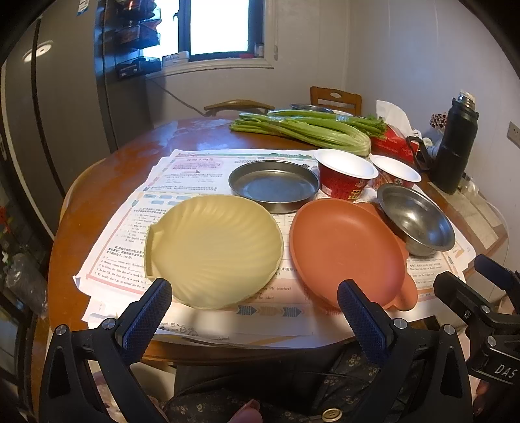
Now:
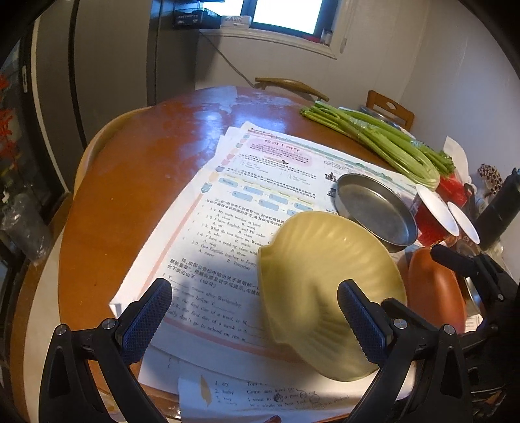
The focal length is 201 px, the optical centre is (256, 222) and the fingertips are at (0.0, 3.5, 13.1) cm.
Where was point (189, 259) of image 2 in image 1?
[119, 245]
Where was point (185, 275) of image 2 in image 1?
[116, 255]
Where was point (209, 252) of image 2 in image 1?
[131, 239]
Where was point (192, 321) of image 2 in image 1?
[116, 280]
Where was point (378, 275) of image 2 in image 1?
[253, 227]
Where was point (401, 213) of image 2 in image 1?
[308, 178]
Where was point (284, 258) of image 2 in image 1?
[170, 232]
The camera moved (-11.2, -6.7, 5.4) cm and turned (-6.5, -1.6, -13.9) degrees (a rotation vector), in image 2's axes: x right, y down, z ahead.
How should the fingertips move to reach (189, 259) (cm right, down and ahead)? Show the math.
Match in image 1: (119, 245)
Lens distortion: large, but it mostly cancels out here
Without the rotation = (119, 245) rotated by (6.5, 1.6, 13.9) degrees = (128, 190)
Parallax in y = 190 - 259 = -69 px
Pixels from centre = 190 - 222 = -32 px
Depth = (focal length * move down - pixels from centre * move ahead) / parallax = (201 * (-6.7) - (-32) * 5.4) / (-69) = (-1346.7 - (-172.8)) / (-69) = -1173.9 / (-69) = 17.0 cm
Right of the camera ≈ -6.0 cm
Down from the camera ≈ 3.3 cm
From the fingertips = (right, down, depth) - fingertips = (-6.0, 3.3, 17.0) - (0.0, 3.5, 13.1) = (-6.0, -0.2, 3.9) cm
Would closing now pinch that exact spot? no
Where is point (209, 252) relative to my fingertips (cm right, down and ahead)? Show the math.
Match in image 1: (131, 239)
Lens distortion: too large to triangulate
Estimated depth ≈ 17.0 cm
Right of the camera = (x - centre x) * depth / focal length = (209 - 256) * 17.0 / 201 = -4.0 cm
Down from the camera = (y - centre y) * depth / focal length = (252 - 222) * 17.0 / 201 = 2.5 cm
From the fingertips = (right, down, depth) - fingertips = (-4.0, 2.5, 17.0) - (0.0, 3.5, 13.1) = (-4.0, -1.0, 3.9) cm
Would closing now pinch that exact spot? no
